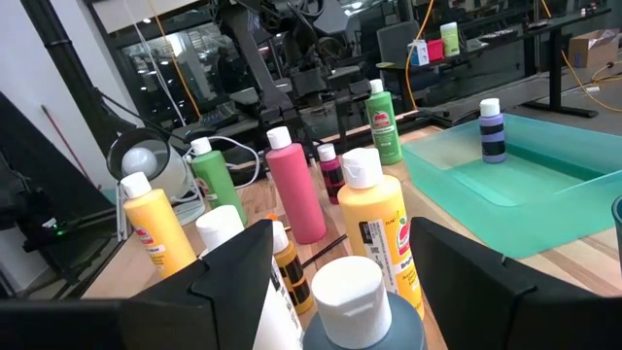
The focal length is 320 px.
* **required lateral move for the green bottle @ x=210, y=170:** Left
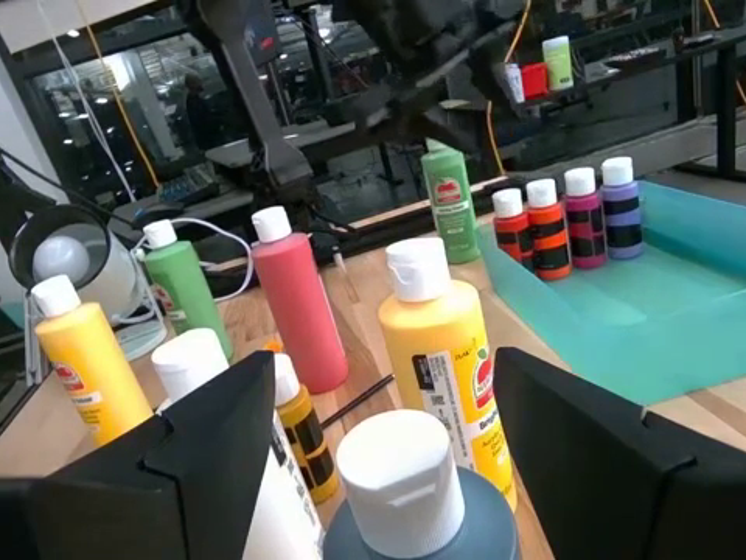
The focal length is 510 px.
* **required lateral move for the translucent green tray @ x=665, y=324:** Right
